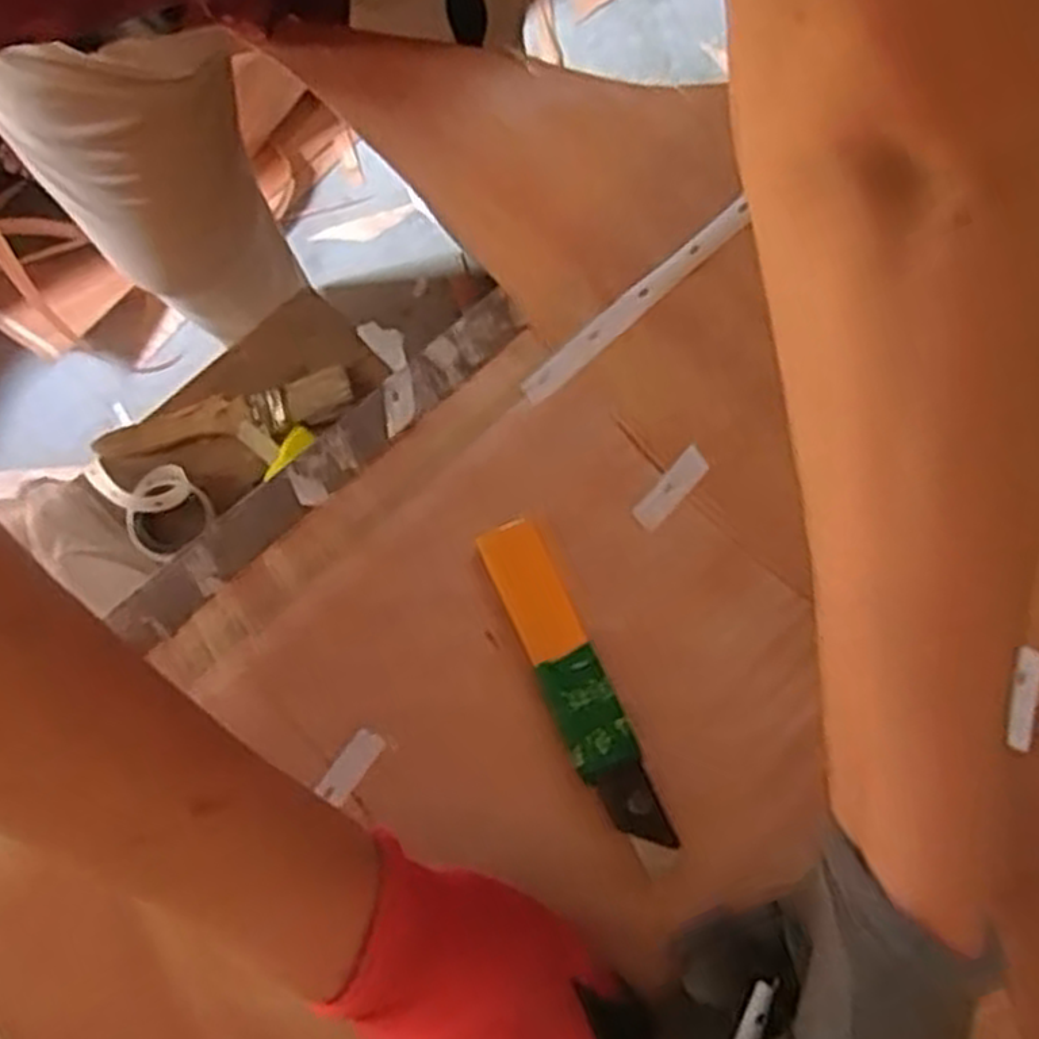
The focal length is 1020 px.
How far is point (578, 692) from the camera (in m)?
0.439
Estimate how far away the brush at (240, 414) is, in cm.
68.3
